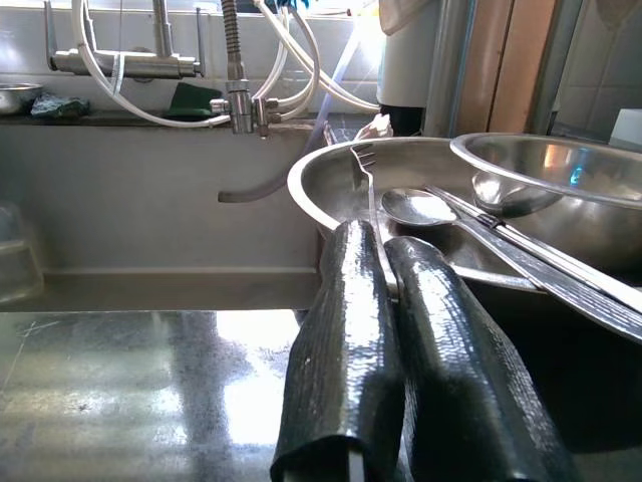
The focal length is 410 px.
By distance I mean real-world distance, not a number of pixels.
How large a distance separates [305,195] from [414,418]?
0.398 feet

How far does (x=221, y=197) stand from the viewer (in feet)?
1.93

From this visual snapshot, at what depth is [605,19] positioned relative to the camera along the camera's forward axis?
17.85 inches

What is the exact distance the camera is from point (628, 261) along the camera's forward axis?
0.15 metres

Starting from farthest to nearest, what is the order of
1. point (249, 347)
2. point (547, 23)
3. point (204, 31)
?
point (204, 31), point (547, 23), point (249, 347)

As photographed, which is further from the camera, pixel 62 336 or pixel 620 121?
pixel 620 121

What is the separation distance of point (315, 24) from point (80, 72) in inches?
12.50

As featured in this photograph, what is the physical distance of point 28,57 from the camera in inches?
21.62

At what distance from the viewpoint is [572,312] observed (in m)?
0.11

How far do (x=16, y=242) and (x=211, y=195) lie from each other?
270 millimetres

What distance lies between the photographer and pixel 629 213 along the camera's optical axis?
0.463 feet

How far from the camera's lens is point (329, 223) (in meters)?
0.15

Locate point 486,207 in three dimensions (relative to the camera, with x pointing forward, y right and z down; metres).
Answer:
(0.185, 0.076, -0.012)

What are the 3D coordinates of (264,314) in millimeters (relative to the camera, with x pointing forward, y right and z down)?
(155, -22, 31)

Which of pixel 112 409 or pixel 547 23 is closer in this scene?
pixel 112 409

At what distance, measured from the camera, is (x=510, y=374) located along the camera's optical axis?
0.191ft

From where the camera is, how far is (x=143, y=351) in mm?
133

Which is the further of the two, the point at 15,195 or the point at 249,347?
the point at 15,195

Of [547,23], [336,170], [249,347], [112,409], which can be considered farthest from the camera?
[547,23]

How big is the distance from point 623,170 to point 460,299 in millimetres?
203

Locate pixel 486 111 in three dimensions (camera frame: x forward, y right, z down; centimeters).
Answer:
(35.7, 14.7, -10.8)

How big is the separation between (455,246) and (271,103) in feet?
1.01

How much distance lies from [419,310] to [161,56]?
0.56 metres
